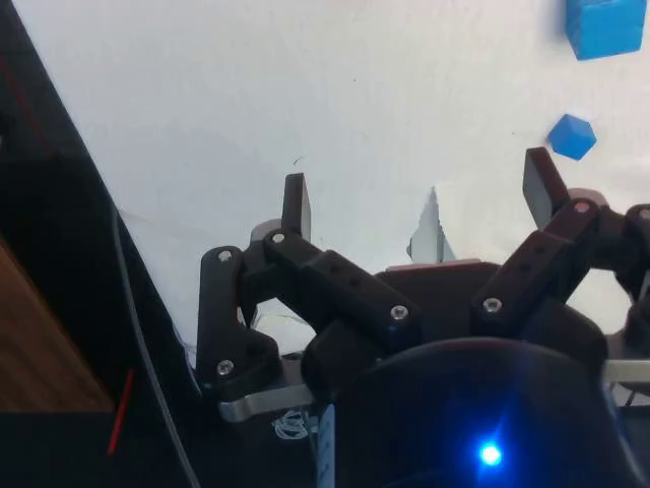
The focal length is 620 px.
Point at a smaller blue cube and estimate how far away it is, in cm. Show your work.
Location: (572, 137)
Opposite edges: (559, 153), (586, 121)
Apparent size = sqrt((586 - 559)**2 + (153 - 121)**2) = 42 px
Real size ~ 4.1 cm
Distance = focal length * real size / apparent size = 620 * 4.1 / 42 = 60.5 cm
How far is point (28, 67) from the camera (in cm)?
141.8
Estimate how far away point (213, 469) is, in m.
1.10
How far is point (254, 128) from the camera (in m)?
0.64
